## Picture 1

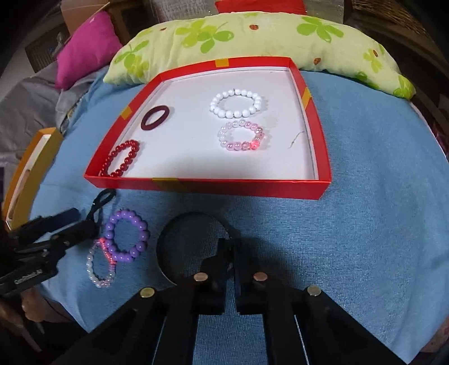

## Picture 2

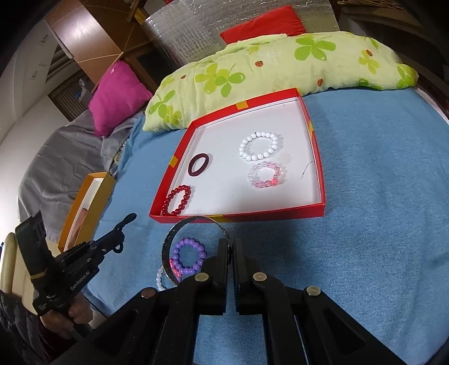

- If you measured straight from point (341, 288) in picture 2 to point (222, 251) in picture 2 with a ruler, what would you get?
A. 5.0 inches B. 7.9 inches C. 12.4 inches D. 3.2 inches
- A.
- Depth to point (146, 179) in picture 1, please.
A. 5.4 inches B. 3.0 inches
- A.
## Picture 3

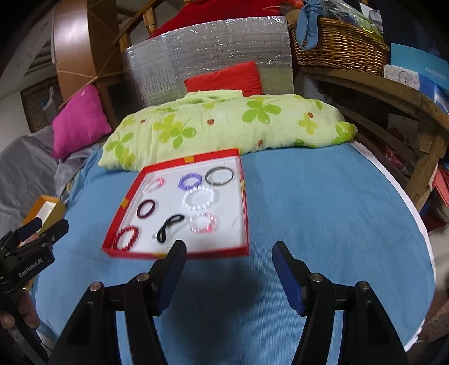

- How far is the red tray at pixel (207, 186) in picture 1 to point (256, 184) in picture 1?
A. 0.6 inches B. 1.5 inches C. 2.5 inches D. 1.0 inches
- B.
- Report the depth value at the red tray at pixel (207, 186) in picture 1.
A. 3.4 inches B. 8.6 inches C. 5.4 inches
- C.
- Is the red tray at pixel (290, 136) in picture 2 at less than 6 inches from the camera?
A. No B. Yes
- A.
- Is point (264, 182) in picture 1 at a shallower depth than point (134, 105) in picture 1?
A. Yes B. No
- A.
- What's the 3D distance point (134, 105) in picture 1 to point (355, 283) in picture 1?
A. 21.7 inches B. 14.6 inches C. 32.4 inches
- B.
